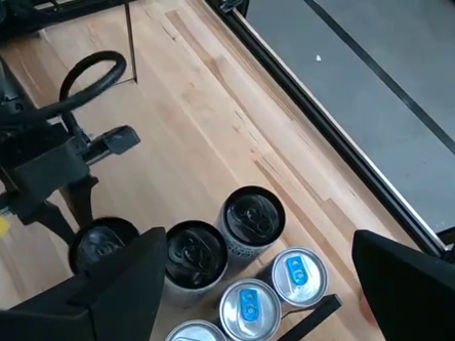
- the lid at <299, 275> width across (centimeters): 5.0
- the lid at <299, 275> depth (from camera) (centimeters): 28.9
- the can at <249, 303> observed depth (centimeters): 27.1
